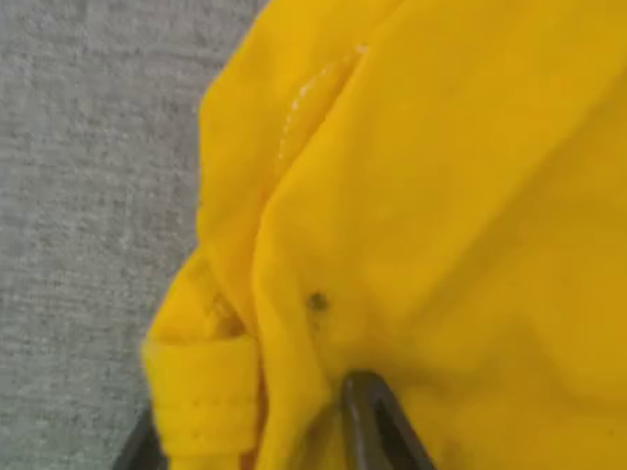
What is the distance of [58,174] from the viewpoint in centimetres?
10.1

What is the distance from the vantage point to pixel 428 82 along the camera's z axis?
0.313ft

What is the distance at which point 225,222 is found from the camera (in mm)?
91

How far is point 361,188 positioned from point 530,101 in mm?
27

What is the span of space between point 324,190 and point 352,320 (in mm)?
18

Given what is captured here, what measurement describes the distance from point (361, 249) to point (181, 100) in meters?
0.036

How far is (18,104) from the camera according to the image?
10.2cm

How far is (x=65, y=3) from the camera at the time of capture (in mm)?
106

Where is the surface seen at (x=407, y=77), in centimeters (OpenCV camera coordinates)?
(1.2, -2.1, 9.5)

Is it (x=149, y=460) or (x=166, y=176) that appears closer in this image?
(x=149, y=460)

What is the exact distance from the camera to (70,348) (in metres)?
0.096

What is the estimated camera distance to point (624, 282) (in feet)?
0.333

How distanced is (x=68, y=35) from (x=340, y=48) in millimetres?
41

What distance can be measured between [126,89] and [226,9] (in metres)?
0.020

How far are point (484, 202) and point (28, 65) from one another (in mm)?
69

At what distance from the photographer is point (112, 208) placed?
0.101m

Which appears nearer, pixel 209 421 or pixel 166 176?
pixel 209 421

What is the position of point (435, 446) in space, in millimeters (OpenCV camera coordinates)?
(17, 30, 95)

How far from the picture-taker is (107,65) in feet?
0.345

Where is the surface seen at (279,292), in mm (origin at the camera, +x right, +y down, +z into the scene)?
(-4, 7, 86)
